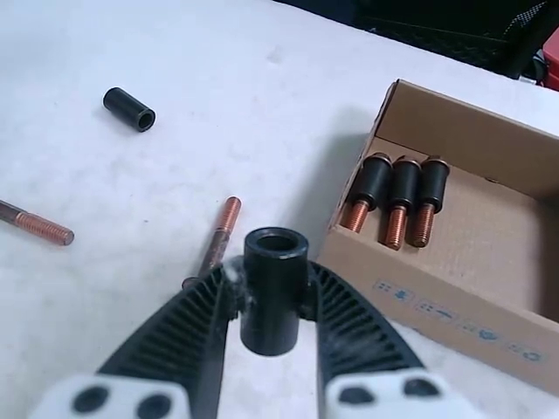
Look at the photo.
1. Distance from camera to the point at column 69, row 62 minus distance to the upright black sleeve at column 275, row 296: what is it? Use centimeters. Format: JSON
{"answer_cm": 18}
2. i need the depth for the point at column 422, row 51
Use centimeters. Format: JSON
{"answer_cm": 37}
3. camera to the point at column 123, row 182 distance pls
Use centimeters. Format: JSON
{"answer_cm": 24}
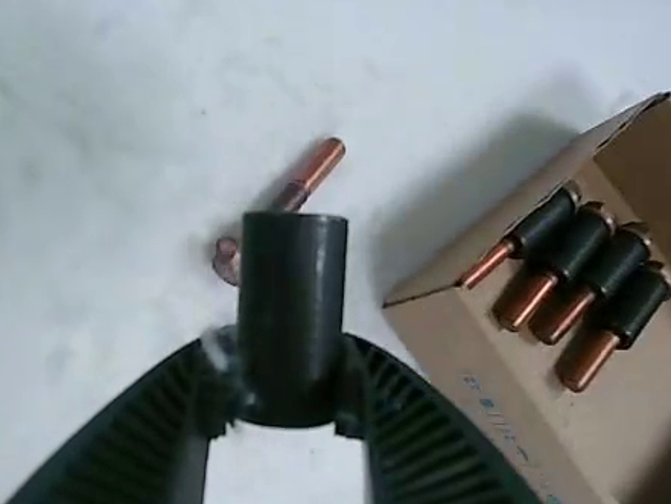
4. Distance from camera to the point at column 571, row 347 minus distance to the box at column 492, row 343: what is it? Use centimeters. Format: JSON
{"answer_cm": 7}
5. i need the depth for the copper bolt at column 289, row 192
Use centimeters. Format: JSON
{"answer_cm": 25}
6. camera to the black sleeve at column 289, row 297 distance pls
Use centimeters. Format: JSON
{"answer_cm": 12}
